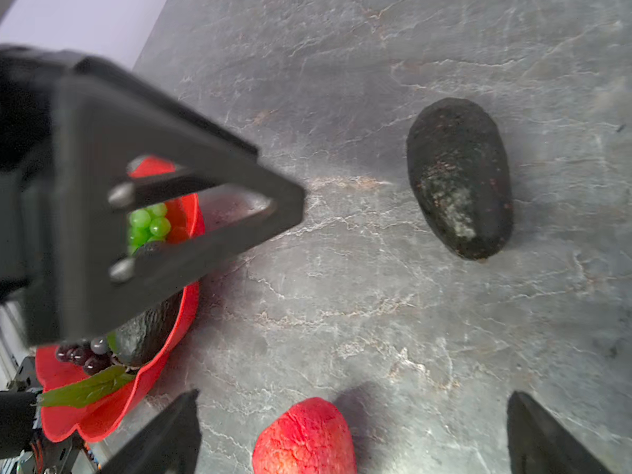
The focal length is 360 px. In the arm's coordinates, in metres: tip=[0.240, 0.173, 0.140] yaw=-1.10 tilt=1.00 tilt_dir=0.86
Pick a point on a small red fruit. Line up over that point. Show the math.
Small red fruit: at (306, 462)
Going straight down, the gripper lands at: (469, 395)
Error right in the image ≈ -0.075 m
Error up in the image ≈ -0.029 m
Image right, in the arm's axes = (cos(yaw), sin(yaw)) = (cos(-1.10), sin(-1.10)) = (0.454, -0.891)
Image up, in the arm's axes = (-sin(yaw), cos(yaw)) = (0.891, 0.454)
Move = error right × image right + error up × image up = -0.075 × (0.454, -0.891) + (-0.029) × (0.891, 0.454) = (-0.060, 0.054) m
New position = tip + move = (0.240, 0.173) + (-0.060, 0.054) = (0.180, 0.227) m
Length of the move = √((-0.060)² + 0.054²) = 0.081 m
Lined up already (within 0.02 m)? 0.081 ≥ 0.02, so no
